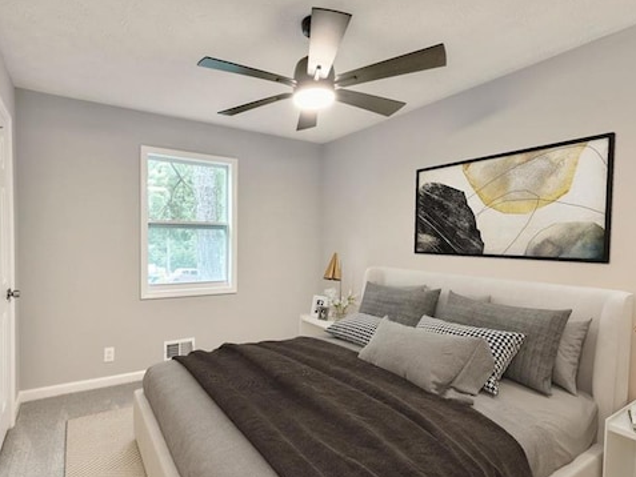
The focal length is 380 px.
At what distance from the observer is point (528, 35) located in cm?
236

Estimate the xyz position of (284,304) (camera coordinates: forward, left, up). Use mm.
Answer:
(4400, 404, -773)

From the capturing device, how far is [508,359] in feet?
7.25

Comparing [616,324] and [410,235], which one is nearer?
[616,324]

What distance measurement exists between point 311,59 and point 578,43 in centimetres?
170

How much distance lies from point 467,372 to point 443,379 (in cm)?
15

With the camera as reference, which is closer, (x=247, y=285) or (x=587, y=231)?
(x=587, y=231)

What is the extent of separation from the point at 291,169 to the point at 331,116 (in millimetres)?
920

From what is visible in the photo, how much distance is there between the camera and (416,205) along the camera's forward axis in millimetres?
3510

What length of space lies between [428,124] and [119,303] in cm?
316

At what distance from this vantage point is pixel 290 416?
1615mm

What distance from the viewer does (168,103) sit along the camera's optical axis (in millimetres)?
3216

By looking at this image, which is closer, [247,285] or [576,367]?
[576,367]

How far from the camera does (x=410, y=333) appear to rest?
2265 mm

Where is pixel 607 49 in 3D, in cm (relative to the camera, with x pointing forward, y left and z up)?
(243, -164, 108)

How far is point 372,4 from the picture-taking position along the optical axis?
6.55 ft

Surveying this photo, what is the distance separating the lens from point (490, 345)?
2233 mm

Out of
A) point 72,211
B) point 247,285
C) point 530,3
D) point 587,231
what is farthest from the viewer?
point 247,285

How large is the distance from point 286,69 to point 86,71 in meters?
1.41

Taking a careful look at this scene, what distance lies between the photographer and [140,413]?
215cm

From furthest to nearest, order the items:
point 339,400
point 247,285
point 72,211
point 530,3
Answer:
point 247,285, point 72,211, point 530,3, point 339,400

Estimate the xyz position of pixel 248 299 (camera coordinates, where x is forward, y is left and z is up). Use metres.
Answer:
(4.11, 0.77, -0.67)

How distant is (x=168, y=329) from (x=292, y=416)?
7.85 ft
